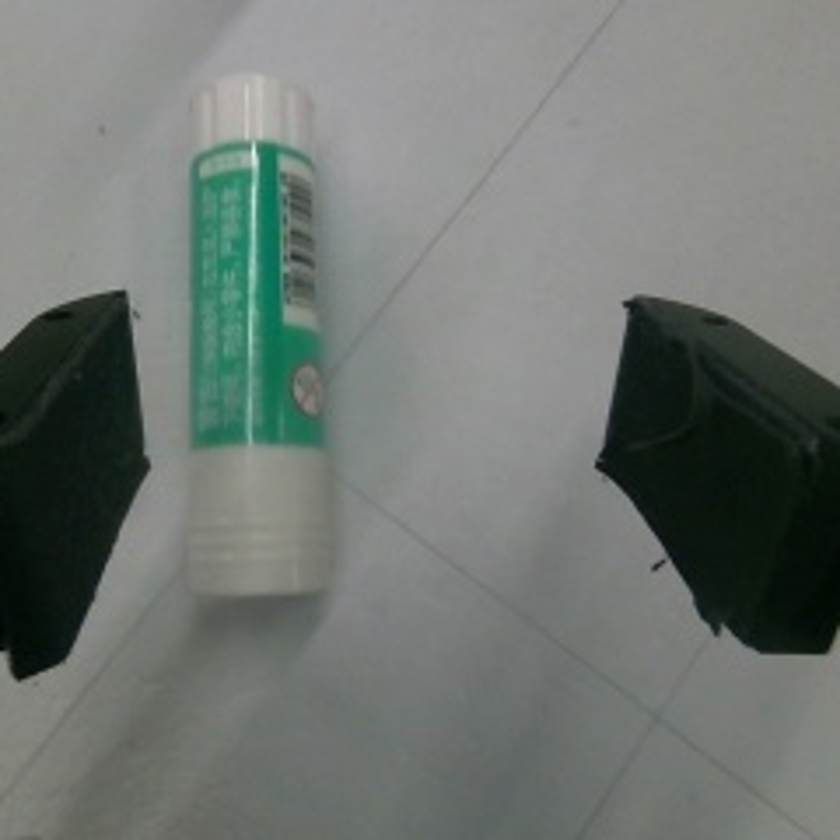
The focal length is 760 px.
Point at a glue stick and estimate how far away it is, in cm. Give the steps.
Position in the image: (260, 334)
Edge pixels: (259, 75), (259, 596)
Apparent size = 596 - 75 = 521 px
Actual size: about 9.5 cm
Depth = focal length * actual size / apparent size = 760 * 9.5 / 521 = 13.9 cm
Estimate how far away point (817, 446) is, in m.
0.074
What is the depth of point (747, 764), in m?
0.146
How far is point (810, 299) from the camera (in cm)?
16.1
